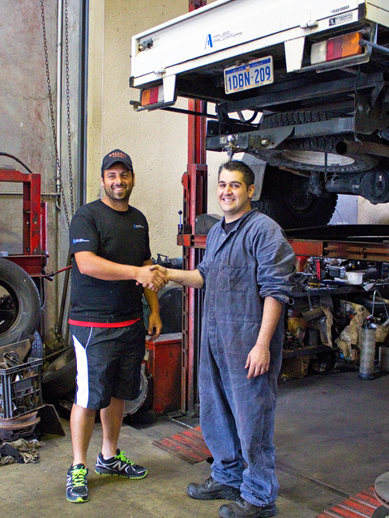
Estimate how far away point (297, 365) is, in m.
6.332
